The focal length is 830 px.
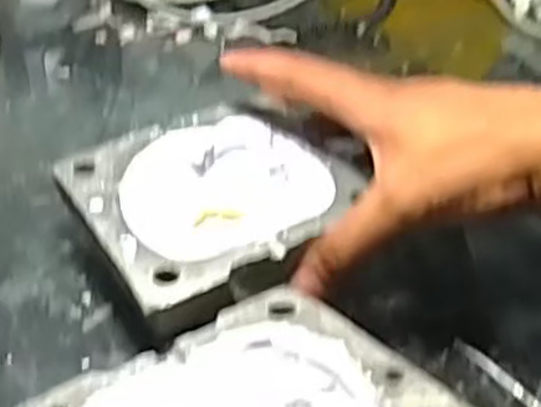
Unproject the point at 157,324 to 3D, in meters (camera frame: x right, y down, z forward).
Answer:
(-0.047, 0.050, 0.340)

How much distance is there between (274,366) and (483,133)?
0.12 m

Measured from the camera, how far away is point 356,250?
1.146 ft

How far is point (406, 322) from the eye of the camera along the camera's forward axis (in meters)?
0.39

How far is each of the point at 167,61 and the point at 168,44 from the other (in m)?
0.03

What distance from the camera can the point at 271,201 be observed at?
396 millimetres

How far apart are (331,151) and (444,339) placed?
4.23 inches

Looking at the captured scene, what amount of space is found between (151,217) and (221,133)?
0.06m

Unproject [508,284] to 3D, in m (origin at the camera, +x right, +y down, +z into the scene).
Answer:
(0.112, 0.039, 0.408)

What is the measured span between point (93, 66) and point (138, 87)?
4.4 centimetres

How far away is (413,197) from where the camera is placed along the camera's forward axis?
0.34 m

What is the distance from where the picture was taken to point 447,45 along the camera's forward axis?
602 millimetres

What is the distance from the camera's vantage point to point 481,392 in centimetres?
35.6

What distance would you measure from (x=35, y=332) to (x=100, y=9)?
0.33m

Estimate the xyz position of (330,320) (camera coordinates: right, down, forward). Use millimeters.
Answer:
(23, 46, 327)

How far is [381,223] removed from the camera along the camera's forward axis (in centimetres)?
34.4

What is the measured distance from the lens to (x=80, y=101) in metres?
0.54

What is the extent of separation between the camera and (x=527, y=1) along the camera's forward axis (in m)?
0.64
